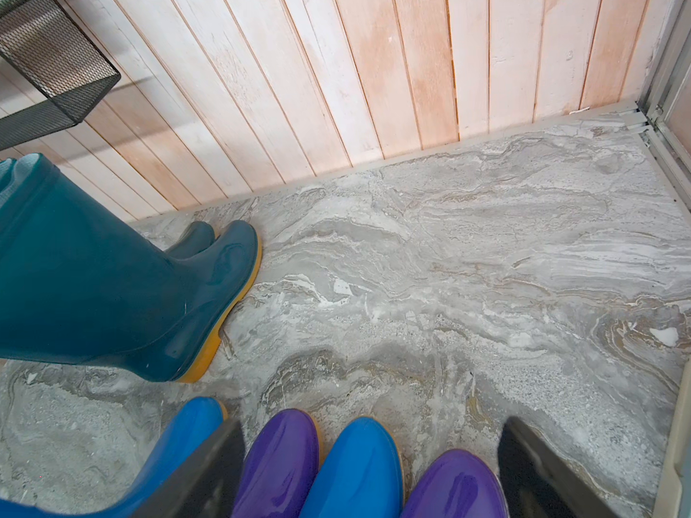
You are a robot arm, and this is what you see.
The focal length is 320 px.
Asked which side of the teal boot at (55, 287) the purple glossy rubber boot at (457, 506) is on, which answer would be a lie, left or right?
left

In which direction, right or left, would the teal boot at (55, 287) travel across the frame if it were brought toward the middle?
right

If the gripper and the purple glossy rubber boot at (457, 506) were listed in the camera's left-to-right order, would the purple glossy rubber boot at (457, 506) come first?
no

